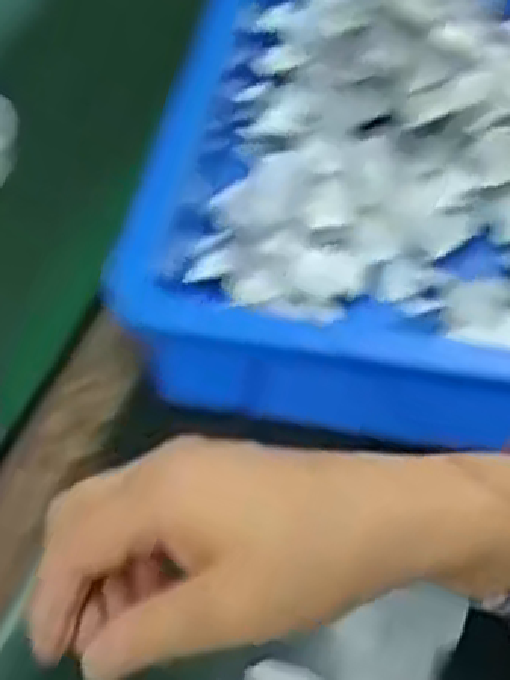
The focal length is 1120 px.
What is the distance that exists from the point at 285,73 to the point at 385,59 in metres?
0.08

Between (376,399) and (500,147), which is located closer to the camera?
(376,399)

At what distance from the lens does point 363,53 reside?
623mm

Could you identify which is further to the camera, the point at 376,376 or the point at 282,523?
the point at 376,376

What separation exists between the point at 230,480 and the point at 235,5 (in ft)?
1.55

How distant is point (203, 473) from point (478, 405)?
18.3 centimetres

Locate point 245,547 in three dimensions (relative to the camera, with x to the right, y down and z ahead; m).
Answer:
(-0.003, 0.062, 0.332)

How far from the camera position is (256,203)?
59.3 cm

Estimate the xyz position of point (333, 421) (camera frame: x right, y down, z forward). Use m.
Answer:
(0.037, 0.039, 0.529)

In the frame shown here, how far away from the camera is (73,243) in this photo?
100.1cm

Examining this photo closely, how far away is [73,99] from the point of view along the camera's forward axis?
980mm

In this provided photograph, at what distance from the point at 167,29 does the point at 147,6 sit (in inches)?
0.93

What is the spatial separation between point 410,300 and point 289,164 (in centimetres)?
9.7

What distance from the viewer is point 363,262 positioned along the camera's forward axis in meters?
0.60

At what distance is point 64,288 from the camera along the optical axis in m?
1.01

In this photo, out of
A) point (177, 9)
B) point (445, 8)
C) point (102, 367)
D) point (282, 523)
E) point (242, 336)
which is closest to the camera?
point (282, 523)

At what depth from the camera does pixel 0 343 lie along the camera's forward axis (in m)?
1.01

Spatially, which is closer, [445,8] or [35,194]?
[445,8]

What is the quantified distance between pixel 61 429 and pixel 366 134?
24.7 cm

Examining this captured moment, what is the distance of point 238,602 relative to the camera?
13.16 inches

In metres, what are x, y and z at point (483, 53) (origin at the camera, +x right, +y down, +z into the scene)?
(0.127, -0.158, 0.651)

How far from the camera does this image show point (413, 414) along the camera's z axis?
502 millimetres

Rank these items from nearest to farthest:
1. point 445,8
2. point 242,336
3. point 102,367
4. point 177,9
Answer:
point 242,336, point 102,367, point 445,8, point 177,9
